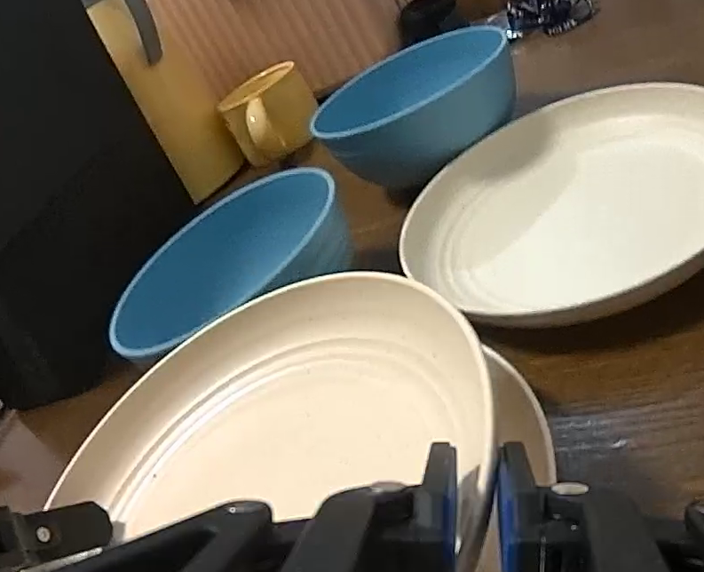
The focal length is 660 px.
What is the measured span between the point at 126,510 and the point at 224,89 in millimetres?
661

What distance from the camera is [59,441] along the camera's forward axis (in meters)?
0.473

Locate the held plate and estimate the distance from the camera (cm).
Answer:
(294, 417), 22.7 cm

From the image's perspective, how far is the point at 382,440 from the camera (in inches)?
7.66

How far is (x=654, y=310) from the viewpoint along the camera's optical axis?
0.261m

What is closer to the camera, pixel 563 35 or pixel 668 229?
pixel 668 229

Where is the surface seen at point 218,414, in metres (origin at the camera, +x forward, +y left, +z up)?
(0.250, 0.053, -0.049)

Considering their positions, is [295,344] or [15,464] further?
[15,464]

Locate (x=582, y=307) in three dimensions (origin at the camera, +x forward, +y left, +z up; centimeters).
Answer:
(24.9, -9.1, -0.9)

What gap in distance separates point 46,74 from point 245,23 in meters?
0.282

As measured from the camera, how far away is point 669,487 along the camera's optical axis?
19.5 centimetres

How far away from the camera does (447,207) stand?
0.391 metres

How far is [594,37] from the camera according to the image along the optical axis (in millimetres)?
548

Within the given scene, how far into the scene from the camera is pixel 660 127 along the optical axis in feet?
1.146

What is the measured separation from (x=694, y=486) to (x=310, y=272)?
0.649 feet

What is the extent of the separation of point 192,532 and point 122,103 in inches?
23.65

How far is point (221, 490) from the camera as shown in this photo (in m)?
0.223

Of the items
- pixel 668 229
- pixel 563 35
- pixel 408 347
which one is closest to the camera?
pixel 408 347
